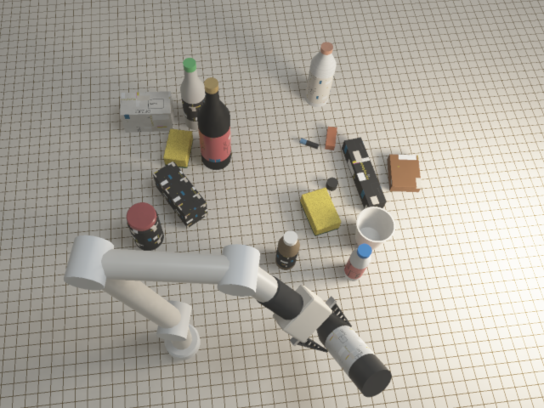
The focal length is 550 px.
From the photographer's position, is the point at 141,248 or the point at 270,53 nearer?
the point at 141,248

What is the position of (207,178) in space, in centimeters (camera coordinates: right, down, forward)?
(-16.3, -6.6, 139.7)

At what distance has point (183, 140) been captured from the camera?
4.577ft

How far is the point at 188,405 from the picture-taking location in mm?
1156

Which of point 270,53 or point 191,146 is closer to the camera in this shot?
point 191,146

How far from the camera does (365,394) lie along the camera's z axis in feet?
3.067

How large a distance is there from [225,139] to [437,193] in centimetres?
55.0

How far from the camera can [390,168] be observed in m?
1.407

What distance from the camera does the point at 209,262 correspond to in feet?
2.636

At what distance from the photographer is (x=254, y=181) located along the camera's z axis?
1400mm

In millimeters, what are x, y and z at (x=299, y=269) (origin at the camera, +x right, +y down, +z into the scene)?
(64, 154, 1303)

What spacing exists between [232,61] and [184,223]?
0.519m

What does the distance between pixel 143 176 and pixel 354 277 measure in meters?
0.578

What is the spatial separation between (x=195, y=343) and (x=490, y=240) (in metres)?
0.742

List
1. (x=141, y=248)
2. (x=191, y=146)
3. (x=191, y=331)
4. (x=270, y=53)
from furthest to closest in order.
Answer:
1. (x=270, y=53)
2. (x=191, y=146)
3. (x=141, y=248)
4. (x=191, y=331)

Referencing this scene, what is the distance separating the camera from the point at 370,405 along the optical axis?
1178mm

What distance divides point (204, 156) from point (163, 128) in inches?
6.20

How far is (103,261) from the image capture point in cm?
76.7

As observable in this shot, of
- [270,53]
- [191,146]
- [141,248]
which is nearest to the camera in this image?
[141,248]

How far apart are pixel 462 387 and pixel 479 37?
1004mm

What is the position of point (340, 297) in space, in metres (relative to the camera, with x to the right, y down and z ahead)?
(0.156, 0.215, 1.278)

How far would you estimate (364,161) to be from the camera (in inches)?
55.01
